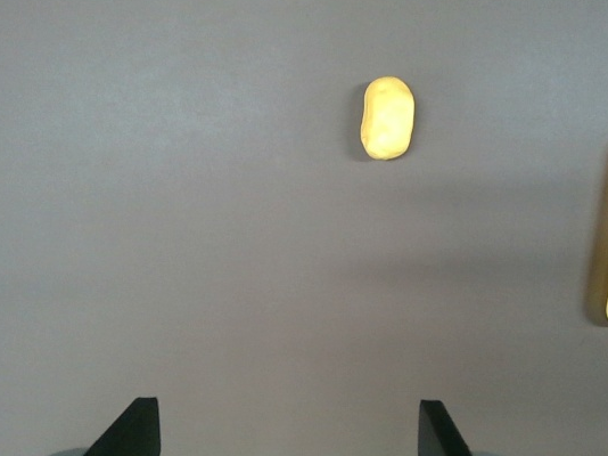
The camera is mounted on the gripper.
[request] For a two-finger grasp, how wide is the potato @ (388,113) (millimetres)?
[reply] I'd put it at 56mm.
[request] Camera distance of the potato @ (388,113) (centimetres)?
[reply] Estimated at 48.5cm.
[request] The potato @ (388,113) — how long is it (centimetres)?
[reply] Estimated 8.9cm.
